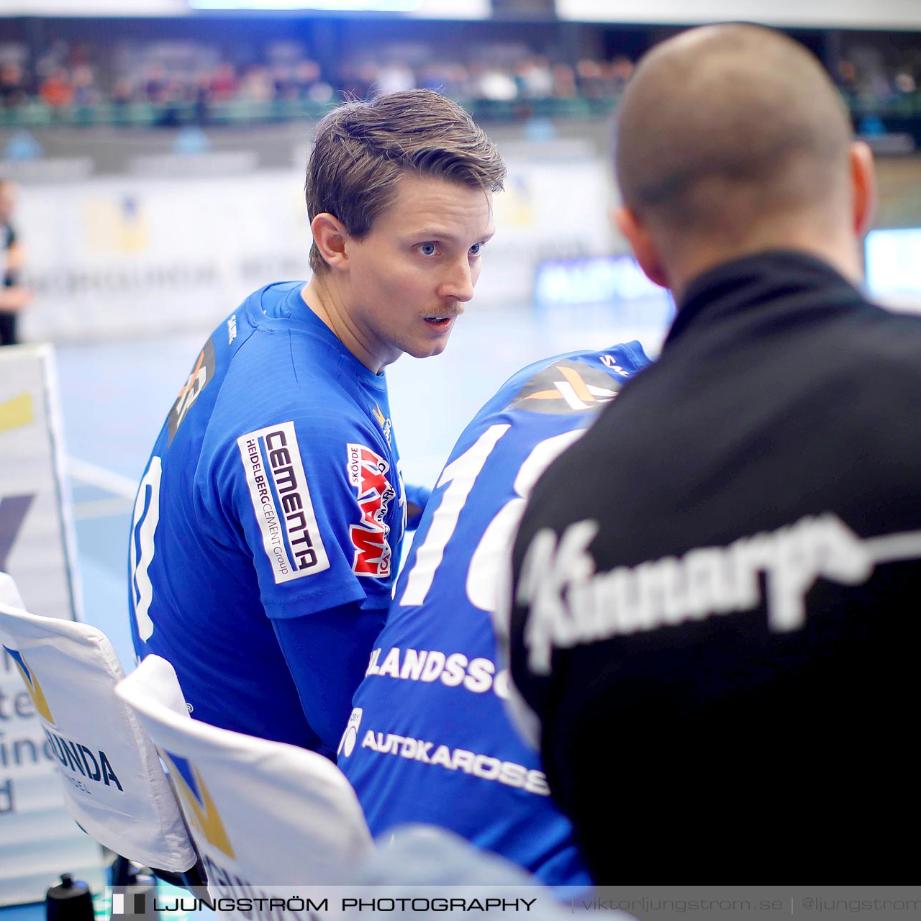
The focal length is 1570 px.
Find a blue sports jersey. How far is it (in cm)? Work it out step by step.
Pixel: (454, 645)
Opposite edges: (434, 824), (532, 365)
Apparent size = √((532 - 434)² + (824 - 365)²) = 469 px
Real size ≈ 46.9 cm
Depth = focal length × real size / apparent size = 1570 × 46.9 / 469 = 157.0 cm
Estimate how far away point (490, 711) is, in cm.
152.3
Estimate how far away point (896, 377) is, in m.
1.277
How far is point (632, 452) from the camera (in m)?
1.343
